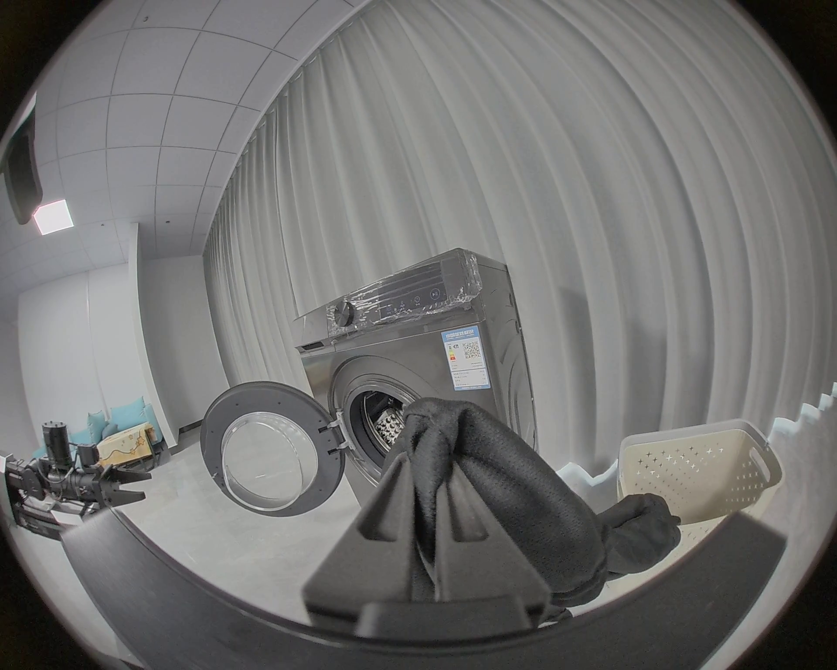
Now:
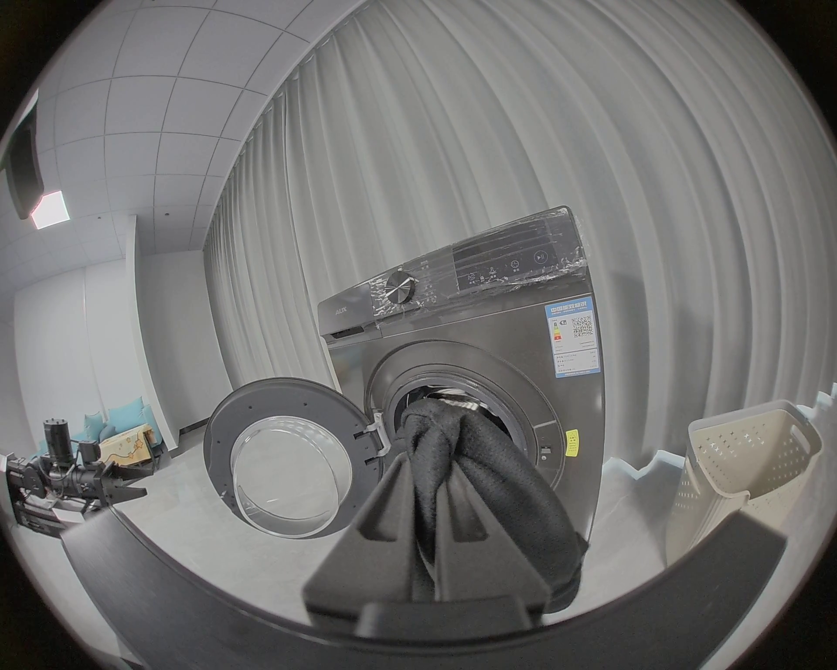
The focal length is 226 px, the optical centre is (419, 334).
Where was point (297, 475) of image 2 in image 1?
[273, 460]
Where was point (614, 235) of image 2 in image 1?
[561, 252]
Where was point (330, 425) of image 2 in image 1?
[299, 420]
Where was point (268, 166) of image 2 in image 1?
[260, 181]
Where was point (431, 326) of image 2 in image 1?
[366, 345]
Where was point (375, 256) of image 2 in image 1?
[353, 272]
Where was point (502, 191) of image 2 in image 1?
[459, 213]
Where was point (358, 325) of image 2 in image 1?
[318, 340]
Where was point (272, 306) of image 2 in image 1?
[266, 313]
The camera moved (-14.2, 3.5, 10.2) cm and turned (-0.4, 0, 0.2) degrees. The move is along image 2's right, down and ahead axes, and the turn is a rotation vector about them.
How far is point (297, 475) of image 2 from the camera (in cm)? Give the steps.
Same point in image 1: (273, 460)
Lens distortion: too large to triangulate
Depth by eye ≈ 43.9 cm
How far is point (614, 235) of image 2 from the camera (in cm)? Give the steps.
Same point in image 1: (561, 252)
Lens distortion: too large to triangulate
Depth by eye ≈ 51.4 cm
